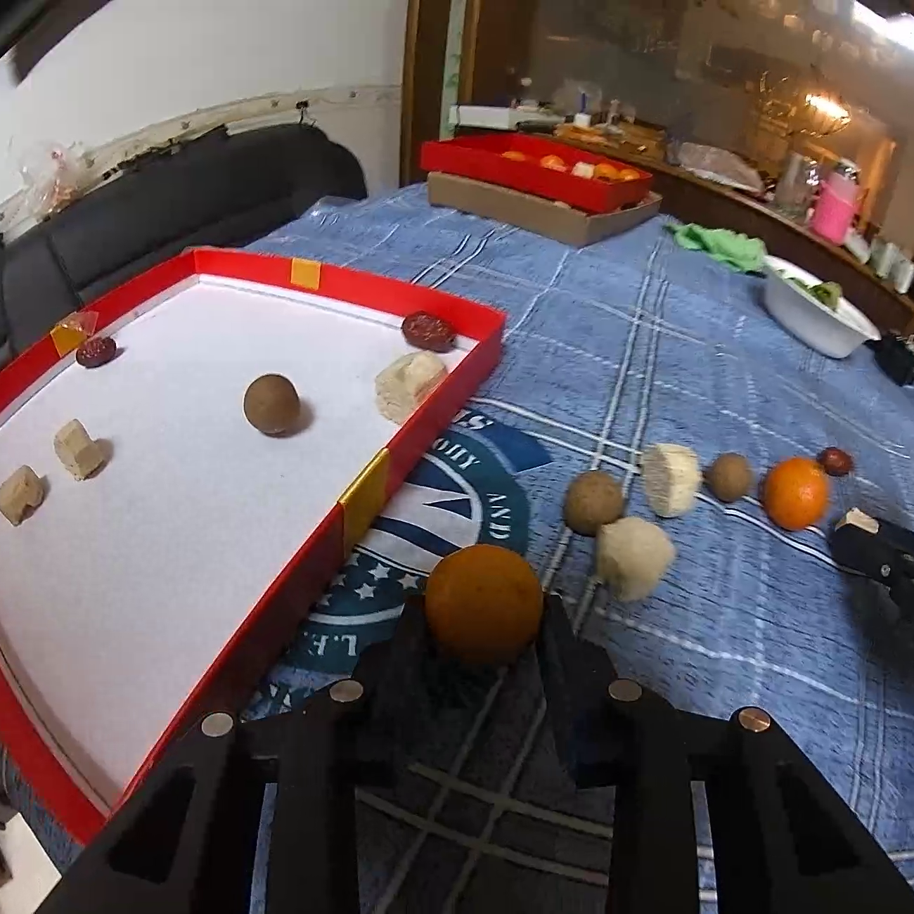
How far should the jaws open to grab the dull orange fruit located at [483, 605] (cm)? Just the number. 3.1
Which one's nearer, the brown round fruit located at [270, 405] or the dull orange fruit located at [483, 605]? dull orange fruit
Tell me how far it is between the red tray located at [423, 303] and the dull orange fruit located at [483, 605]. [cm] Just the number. 17.7
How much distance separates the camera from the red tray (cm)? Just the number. 21.8
